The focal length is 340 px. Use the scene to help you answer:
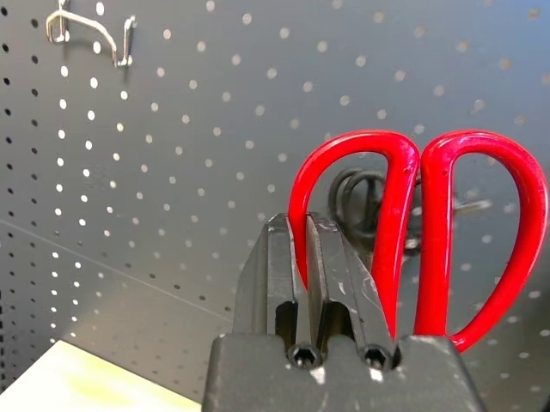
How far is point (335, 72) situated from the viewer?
0.663ft

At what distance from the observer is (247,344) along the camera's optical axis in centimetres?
6.3

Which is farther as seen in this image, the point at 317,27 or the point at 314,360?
the point at 317,27

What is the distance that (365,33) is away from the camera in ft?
0.63

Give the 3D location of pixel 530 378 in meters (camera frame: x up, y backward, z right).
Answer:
(-0.131, -0.254, 0.196)

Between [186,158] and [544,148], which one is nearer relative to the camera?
[544,148]

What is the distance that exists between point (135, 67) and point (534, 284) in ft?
1.01

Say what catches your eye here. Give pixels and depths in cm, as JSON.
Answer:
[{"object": "empty hook", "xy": [79, 18], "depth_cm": 21.5}, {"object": "scissors", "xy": [446, 231], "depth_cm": 10.3}]

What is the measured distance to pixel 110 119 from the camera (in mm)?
247

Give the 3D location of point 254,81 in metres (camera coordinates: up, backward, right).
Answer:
(0.079, -0.214, -0.011)

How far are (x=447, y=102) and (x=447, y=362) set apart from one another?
6.91 inches

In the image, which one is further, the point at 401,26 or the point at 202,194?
the point at 202,194

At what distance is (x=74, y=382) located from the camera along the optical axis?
1.094 ft

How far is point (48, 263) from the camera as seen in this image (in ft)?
1.05

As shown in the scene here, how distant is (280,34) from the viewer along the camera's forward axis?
0.658 ft

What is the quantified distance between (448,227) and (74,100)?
26.0cm

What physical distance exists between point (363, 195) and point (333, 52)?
0.281 ft

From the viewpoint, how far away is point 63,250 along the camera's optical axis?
0.31 m
